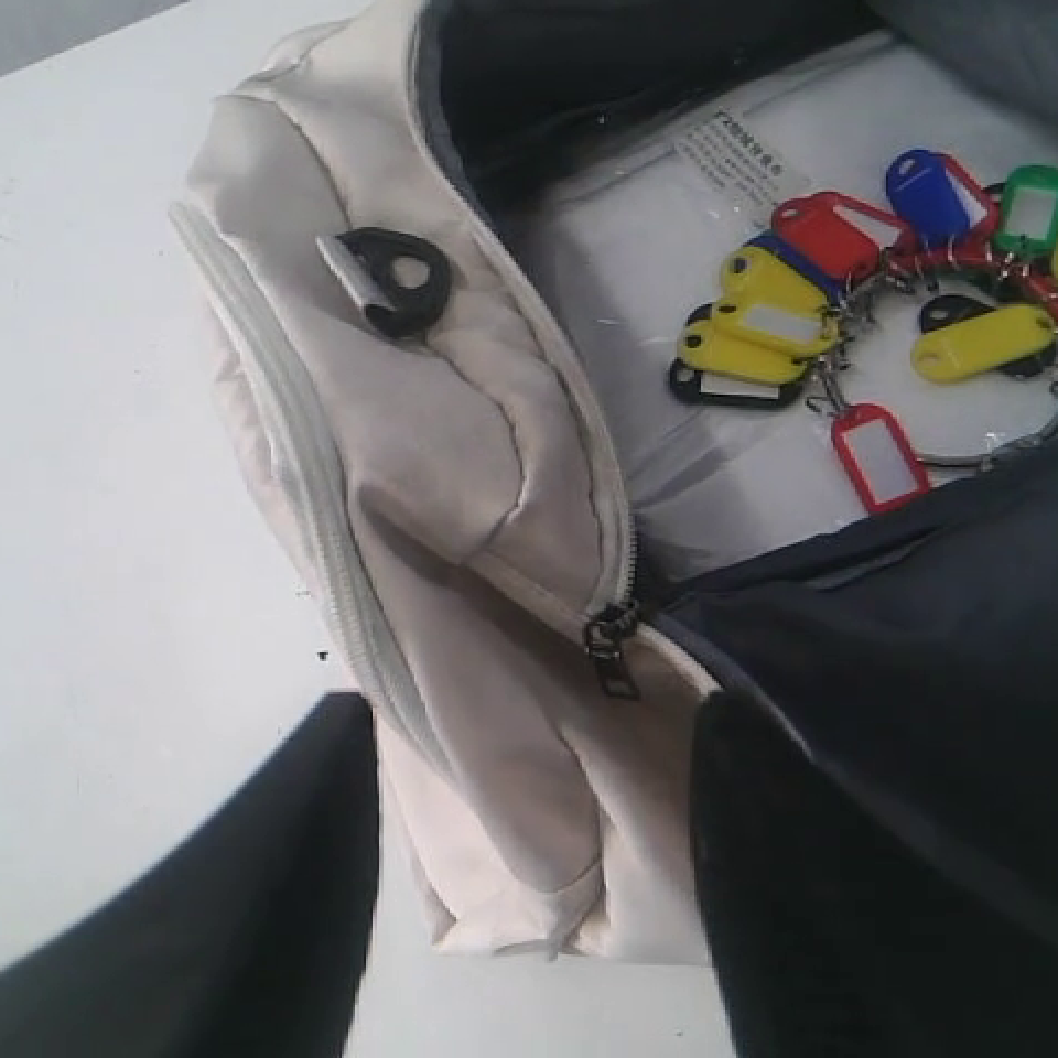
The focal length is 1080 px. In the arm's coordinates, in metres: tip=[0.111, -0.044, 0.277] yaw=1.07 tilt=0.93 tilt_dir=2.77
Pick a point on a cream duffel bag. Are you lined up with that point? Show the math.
Cream duffel bag: at (459, 422)
Where the gripper would land if it went straight down: (671, 1037)
Gap right in the image ≈ -0.035 m
Gap up in the image ≈ 0.120 m
Image right, in the arm's axes = (cos(yaw), sin(yaw)) = (cos(1.07), sin(1.07)) = (0.480, 0.877)
Image up, in the arm's axes = (-sin(yaw), cos(yaw)) = (-0.877, 0.480)
Move = gap right × image right + gap up × image up = -0.035 × (0.480, 0.877) + 0.120 × (-0.877, 0.480) = (-0.122, 0.027) m
Goal = tip + move = (0.111, -0.044) + (-0.122, 0.027) = (-0.011, -0.017) m
Length of the move = √((-0.122)² + 0.027²) = 0.125 m
Lined up (within 0.02 m)? 0.125 ≥ 0.02, so no
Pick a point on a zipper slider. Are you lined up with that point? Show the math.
Zipper slider: at (609, 640)
Where the gripper would land if it went straight down: (671, 1037)
Gap right in the image ≈ -0.003 m
Gap up in the image ≈ 0.078 m
Image right, in the arm's axes = (cos(yaw), sin(yaw)) = (cos(1.07), sin(1.07)) = (0.480, 0.877)
Image up, in the arm's axes = (-sin(yaw), cos(yaw)) = (-0.877, 0.480)
Move = gap right × image right + gap up × image up = -0.003 × (0.480, 0.877) + 0.078 × (-0.877, 0.480) = (-0.070, 0.035) m
Goal = tip + move = (0.111, -0.044) + (-0.070, 0.035) = (0.041, -0.009) m
Length of the move = √((-0.070)² + 0.035²) = 0.078 m
Lined up (within 0.02 m)? 0.078 ≥ 0.02, so no
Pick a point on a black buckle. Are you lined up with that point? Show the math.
Black buckle: at (395, 274)
Where the gripper would land if it went straight down: (671, 1037)
Gap right in the image ≈ -0.057 m
Gap up in the image ≈ 0.179 m
Image right, in the arm's axes = (cos(yaw), sin(yaw)) = (cos(1.07), sin(1.07)) = (0.480, 0.877)
Image up, in the arm's axes = (-sin(yaw), cos(yaw)) = (-0.877, 0.480)
Move = gap right × image right + gap up × image up = -0.057 × (0.480, 0.877) + 0.179 × (-0.877, 0.480) = (-0.184, 0.036) m
Goal = tip + move = (0.111, -0.044) + (-0.184, 0.036) = (-0.073, -0.008) m
Length of the move = √((-0.184)² + 0.036²) = 0.187 m
Lined up (within 0.02 m)? 0.187 ≥ 0.02, so no
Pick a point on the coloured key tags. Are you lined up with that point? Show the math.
Coloured key tags: at (898, 289)
Where the gripper would land if it went straight down: (671, 1037)
Gap right in the image ≈ 0.105 m
Gap up in the image ≈ 0.242 m
Image right, in the arm's axes = (cos(yaw), sin(yaw)) = (cos(1.07), sin(1.07)) = (0.480, 0.877)
Image up, in the arm's axes = (-sin(yaw), cos(yaw)) = (-0.877, 0.480)
Move = gap right × image right + gap up × image up = 0.105 × (0.480, 0.877) + 0.242 × (-0.877, 0.480) = (-0.162, 0.208) m
Goal = tip + move = (0.111, -0.044) + (-0.162, 0.208) = (-0.051, 0.164) m
Length of the move = √((-0.162)² + 0.208²) = 0.264 m
Lined up (within 0.02 m)? 0.264 ≥ 0.02, so no
